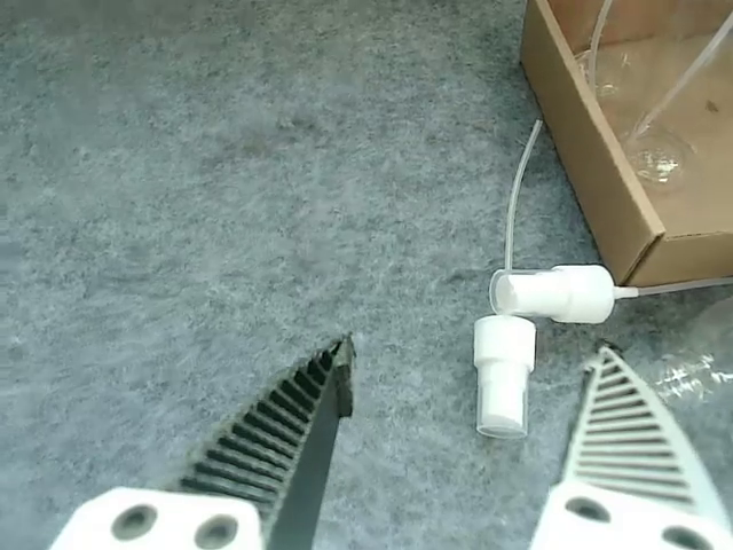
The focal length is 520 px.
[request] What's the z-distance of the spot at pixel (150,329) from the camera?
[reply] about 225 mm
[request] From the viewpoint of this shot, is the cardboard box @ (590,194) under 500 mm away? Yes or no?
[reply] yes
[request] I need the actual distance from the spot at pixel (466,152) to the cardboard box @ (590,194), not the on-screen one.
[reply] about 64 mm
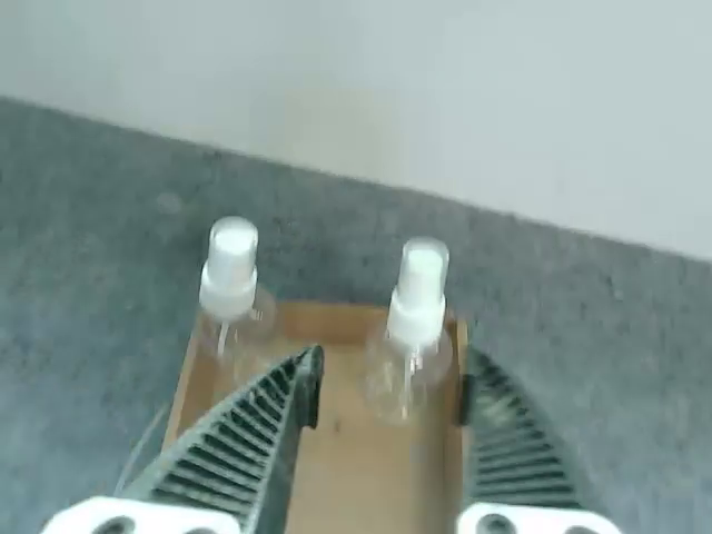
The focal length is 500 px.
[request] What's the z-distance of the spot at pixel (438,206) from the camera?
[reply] about 381 mm
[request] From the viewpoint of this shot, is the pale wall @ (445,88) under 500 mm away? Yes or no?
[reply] yes
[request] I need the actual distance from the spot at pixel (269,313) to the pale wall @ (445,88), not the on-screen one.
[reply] about 166 mm
